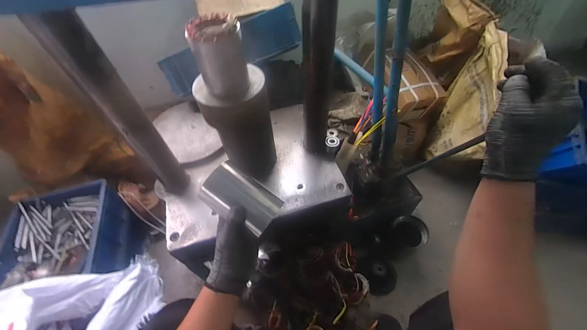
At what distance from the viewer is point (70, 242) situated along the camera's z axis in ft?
2.775

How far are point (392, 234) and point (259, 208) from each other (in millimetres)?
645

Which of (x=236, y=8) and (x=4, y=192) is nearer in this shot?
(x=236, y=8)

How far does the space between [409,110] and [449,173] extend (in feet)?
1.013

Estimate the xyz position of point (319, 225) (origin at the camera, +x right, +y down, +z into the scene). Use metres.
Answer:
(0.094, 0.216, 0.894)

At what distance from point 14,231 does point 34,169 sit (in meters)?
0.222

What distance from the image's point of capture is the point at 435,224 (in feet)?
3.848

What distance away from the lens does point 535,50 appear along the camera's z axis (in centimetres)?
83.0

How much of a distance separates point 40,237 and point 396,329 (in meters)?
1.241

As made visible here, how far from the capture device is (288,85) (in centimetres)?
92.2

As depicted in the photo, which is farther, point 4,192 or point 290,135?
point 4,192

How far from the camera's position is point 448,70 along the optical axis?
109.0 cm

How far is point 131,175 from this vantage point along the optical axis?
3.394ft

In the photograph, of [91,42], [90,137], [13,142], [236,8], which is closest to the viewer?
[91,42]

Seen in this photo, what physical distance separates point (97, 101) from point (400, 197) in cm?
86.3

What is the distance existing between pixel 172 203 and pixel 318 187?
15.09 inches

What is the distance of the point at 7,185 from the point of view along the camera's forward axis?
1391 mm

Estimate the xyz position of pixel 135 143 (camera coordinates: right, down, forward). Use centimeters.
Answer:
(-32.6, -4.5, 51.3)

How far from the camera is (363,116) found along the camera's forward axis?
2.446ft

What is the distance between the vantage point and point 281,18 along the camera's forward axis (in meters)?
0.739

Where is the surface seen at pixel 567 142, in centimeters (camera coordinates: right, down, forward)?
(81.4, -6.8, 73.9)

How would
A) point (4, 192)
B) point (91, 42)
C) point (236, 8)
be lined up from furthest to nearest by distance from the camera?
point (4, 192) > point (236, 8) > point (91, 42)
